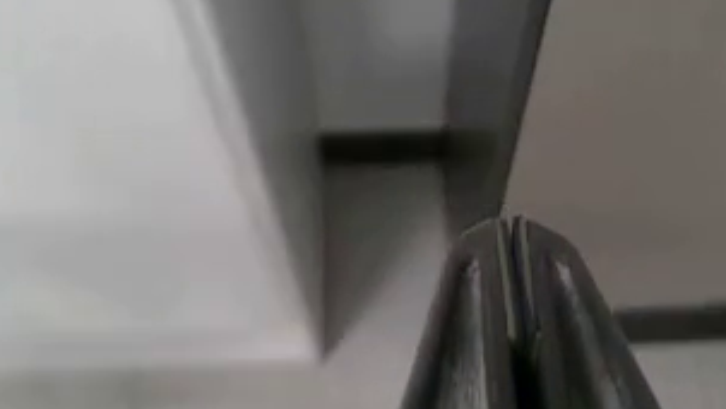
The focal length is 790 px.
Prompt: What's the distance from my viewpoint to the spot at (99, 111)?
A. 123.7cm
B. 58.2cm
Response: B

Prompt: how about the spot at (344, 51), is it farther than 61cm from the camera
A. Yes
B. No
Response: A

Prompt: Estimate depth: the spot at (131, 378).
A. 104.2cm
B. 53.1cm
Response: A

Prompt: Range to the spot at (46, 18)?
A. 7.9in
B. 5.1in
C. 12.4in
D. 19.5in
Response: D

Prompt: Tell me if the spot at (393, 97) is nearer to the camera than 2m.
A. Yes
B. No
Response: A

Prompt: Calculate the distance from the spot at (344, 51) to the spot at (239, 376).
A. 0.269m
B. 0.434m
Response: B

